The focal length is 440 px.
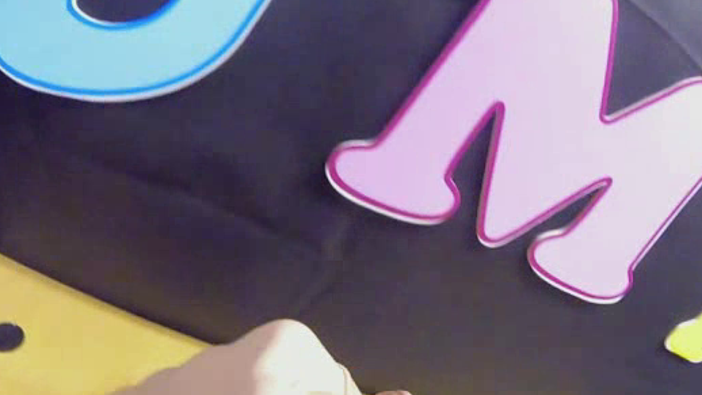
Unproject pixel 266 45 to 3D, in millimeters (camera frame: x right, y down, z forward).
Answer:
(-71, -142, 330)

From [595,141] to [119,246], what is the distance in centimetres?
50.4

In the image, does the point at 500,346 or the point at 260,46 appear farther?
the point at 500,346

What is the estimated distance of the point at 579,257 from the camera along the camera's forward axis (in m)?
0.405

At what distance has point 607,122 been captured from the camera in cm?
34.3

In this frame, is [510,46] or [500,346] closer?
[510,46]

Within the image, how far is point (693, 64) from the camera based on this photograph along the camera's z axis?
0.330 metres

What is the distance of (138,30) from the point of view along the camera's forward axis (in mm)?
304

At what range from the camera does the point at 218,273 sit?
17.98 inches

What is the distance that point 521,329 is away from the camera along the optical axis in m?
0.462

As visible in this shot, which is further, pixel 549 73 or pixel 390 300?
pixel 390 300

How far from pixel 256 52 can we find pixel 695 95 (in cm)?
41.0

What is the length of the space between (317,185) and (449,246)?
0.146m

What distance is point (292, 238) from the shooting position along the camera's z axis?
16.64 inches

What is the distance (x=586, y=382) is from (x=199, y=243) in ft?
1.773

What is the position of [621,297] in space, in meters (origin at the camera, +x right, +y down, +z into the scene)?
(0.314, 0.120, 0.421)

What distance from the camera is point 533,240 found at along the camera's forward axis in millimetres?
406

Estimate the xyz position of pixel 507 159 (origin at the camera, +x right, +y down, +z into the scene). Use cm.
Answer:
(13.6, -4.3, 36.8)

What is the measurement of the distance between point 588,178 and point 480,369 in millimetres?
307

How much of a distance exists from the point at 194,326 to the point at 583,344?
1.665 ft

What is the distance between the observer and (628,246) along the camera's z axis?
1.299ft
